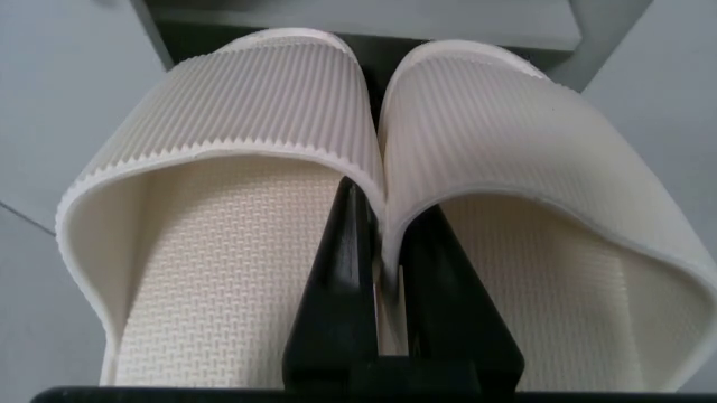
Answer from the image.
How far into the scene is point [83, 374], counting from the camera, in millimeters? The camera is separated from point [83, 374] by 648 mm.
